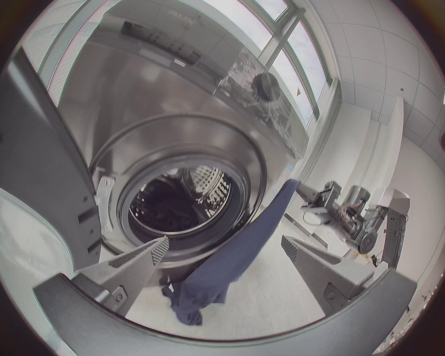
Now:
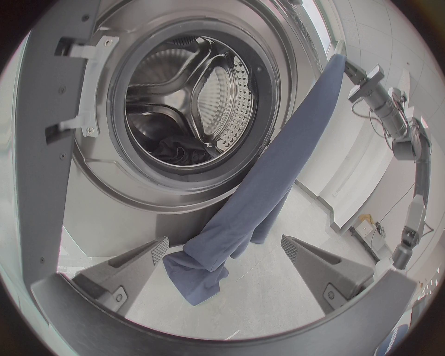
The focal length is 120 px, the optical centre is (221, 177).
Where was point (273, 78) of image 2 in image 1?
[240, 182]
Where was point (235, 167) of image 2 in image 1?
[212, 238]
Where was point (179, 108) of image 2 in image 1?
[174, 174]
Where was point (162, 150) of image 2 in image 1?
[158, 214]
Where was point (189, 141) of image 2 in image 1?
[178, 209]
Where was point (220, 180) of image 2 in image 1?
[200, 247]
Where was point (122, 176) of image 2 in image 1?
[129, 248]
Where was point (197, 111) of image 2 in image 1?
[188, 176]
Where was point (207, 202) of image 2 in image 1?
[192, 259]
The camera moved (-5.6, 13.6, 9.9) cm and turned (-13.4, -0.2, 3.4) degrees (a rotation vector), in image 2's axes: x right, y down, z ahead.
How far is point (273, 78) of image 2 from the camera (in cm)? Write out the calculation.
Match in image 1: (240, 182)
Lens distortion: too large to triangulate
Estimated depth: about 18.4 cm
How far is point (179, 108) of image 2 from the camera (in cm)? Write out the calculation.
Match in image 1: (174, 174)
Lens distortion: too large to triangulate
Estimated depth: about 38.8 cm
